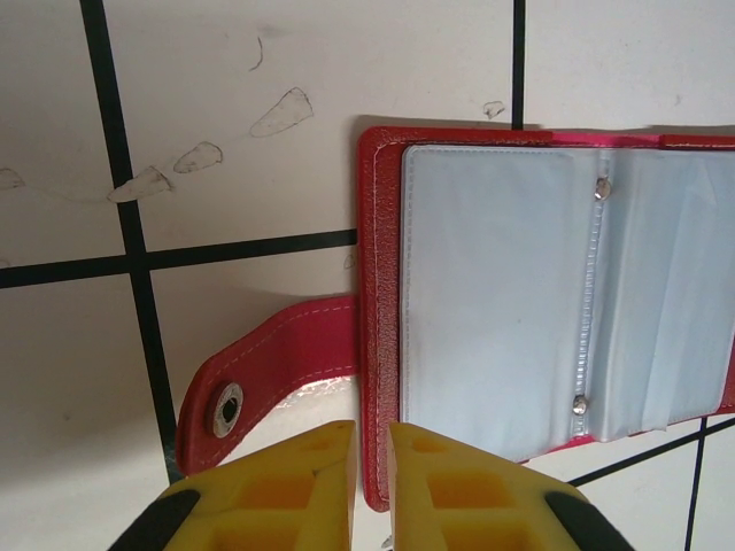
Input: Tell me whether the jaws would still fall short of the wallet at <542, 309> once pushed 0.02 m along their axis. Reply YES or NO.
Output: YES
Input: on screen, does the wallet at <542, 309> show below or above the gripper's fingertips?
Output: above
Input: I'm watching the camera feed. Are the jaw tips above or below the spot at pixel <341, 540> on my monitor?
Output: above
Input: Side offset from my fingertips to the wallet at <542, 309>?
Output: right by 5.0 cm
